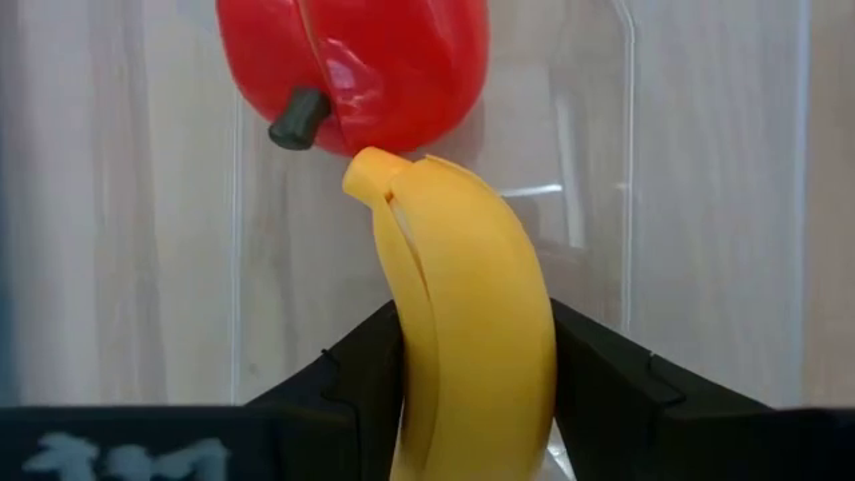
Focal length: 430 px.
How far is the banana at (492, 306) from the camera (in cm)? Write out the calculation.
Actual size ≈ 2.9 cm
Opposite edges: (401, 321), (547, 297)
Size in the image = sqrt((547 - 401)^2 + (321 - 297)^2) = 148 px
Depth = focal length * actual size / size in the image = 430 * 2.9 / 148 = 8.4 cm
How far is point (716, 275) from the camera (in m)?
0.119
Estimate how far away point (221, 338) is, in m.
0.137
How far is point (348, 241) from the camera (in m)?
0.132
